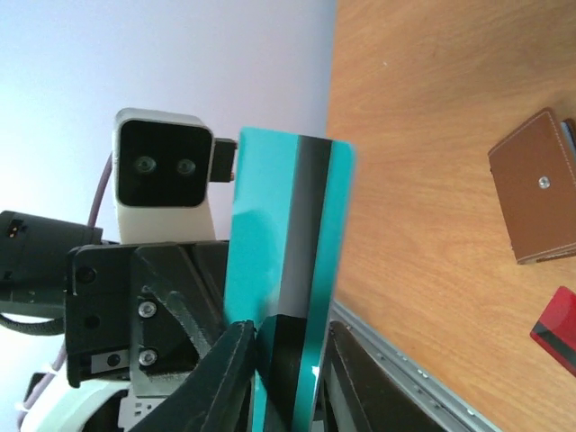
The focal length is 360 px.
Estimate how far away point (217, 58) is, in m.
0.701
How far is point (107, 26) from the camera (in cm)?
63.6
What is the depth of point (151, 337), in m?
0.150
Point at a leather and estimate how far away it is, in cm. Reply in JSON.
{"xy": [535, 152], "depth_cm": 27.6}
